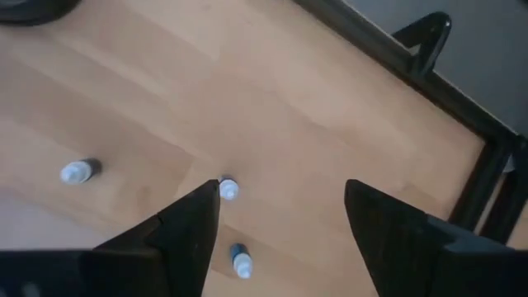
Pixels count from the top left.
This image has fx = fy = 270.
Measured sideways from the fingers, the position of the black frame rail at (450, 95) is 8.3 inches right.
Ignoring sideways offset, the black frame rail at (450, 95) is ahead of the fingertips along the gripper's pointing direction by 8.6 inches.
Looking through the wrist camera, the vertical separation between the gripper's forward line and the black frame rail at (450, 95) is 0.2 inches up.
